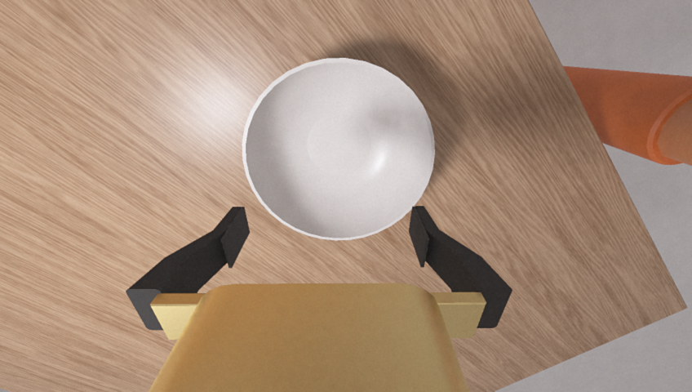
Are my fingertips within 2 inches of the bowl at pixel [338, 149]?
nope
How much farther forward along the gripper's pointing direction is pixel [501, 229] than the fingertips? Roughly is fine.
around 6 inches
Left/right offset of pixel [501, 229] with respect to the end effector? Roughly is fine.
right by 9 inches
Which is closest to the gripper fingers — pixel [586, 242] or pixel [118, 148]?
pixel [118, 148]
